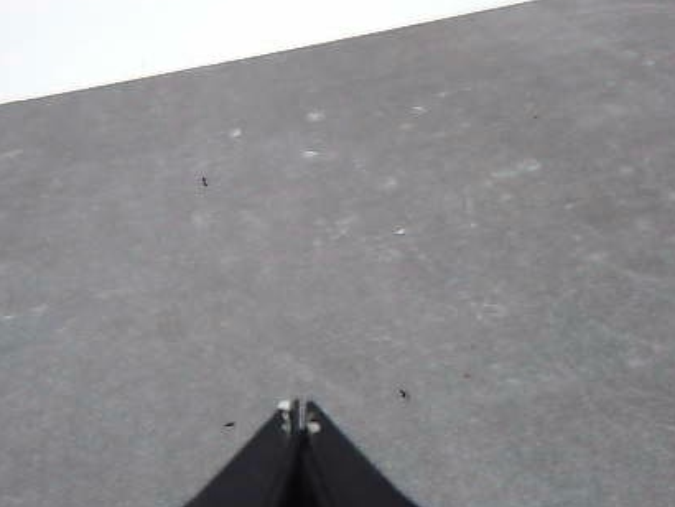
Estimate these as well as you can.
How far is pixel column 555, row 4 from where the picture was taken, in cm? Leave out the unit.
77.5

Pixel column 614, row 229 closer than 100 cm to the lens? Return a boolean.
true

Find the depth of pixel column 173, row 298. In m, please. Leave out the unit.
0.398

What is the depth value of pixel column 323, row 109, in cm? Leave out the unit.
61.2

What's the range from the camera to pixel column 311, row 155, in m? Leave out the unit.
0.537

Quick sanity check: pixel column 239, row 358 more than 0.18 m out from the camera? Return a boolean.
true

